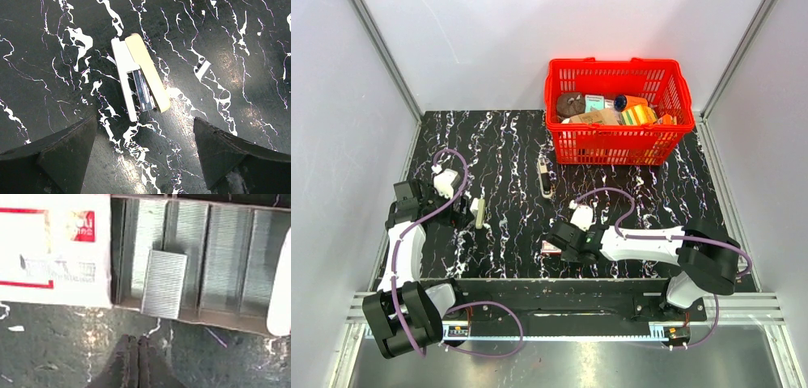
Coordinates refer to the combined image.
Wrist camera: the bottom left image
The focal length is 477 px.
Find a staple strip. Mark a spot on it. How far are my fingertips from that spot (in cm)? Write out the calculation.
Where the fingertips would meet: at (139, 352), depth: about 14.9 cm
Staple strip: at (166, 281), depth: about 15.3 cm
Ahead = object depth - fingertip depth = 15.3 - 14.9 = 0.4 cm
Right of the fingertips: about 0.9 cm
Down from the fingertips: about -2.2 cm
Straight-line distance = sqrt(ahead^2 + right^2 + down^2) = sqrt(0.4^2 + 0.9^2 + (-2.2)^2) = 2.4 cm
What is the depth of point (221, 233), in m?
0.150
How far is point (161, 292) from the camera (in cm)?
15.4
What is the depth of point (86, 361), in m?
0.181
